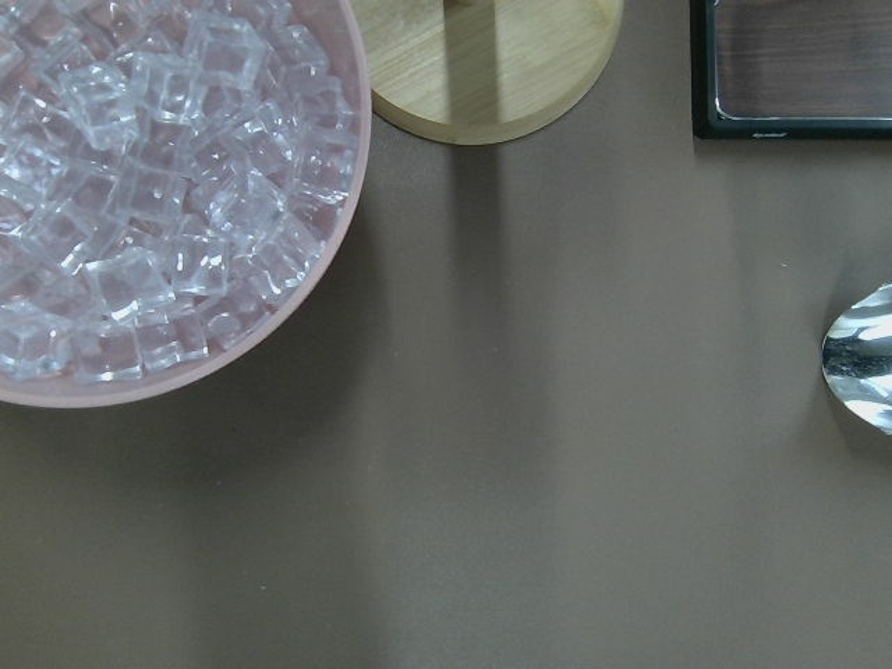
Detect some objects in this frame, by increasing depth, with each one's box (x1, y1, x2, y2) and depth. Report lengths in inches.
- pink bowl: [0, 0, 372, 408], 9.2 in
- clear ice cube: [0, 302, 71, 380], 9.4 in
- clear ice cube: [71, 322, 142, 383], 9.6 in
- clear ice cube: [198, 283, 269, 350], 9.9 in
- clear ice cube: [135, 302, 209, 372], 9.9 in
- clear ice cube: [208, 171, 287, 251], 10.0 in
- clear ice cube: [169, 234, 229, 295], 10.0 in
- clear ice cube: [85, 248, 174, 322], 10.0 in
- clear ice cube: [60, 63, 139, 151], 10.2 in
- clear ice cube: [184, 11, 268, 89], 10.2 in
- clear ice cube: [233, 100, 297, 176], 10.3 in
- clear ice cube: [131, 53, 205, 124], 10.3 in
- clear ice cube: [14, 203, 116, 275], 10.4 in
- clear ice cube: [0, 35, 25, 81], 10.4 in
- clear ice cube: [0, 138, 66, 202], 10.5 in
- clear ice cube: [4, 91, 81, 155], 10.6 in
- clear ice cube: [112, 160, 188, 224], 10.8 in
- round wooden board: [353, 0, 623, 145], 12.3 in
- black tray: [690, 0, 892, 138], 12.6 in

